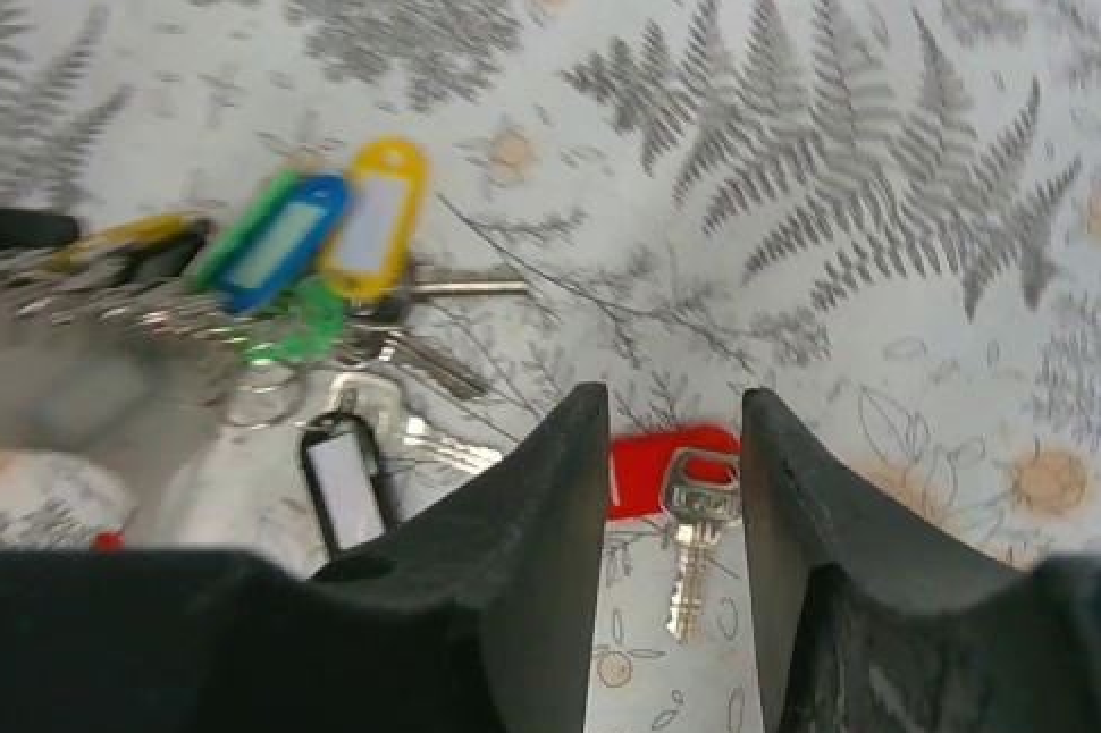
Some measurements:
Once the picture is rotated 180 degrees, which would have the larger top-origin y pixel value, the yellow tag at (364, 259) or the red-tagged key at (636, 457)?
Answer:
The yellow tag
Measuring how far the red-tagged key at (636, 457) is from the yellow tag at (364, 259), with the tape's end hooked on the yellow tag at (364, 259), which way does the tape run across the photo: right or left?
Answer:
Right
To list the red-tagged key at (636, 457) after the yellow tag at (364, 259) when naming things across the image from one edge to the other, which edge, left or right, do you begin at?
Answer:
Left
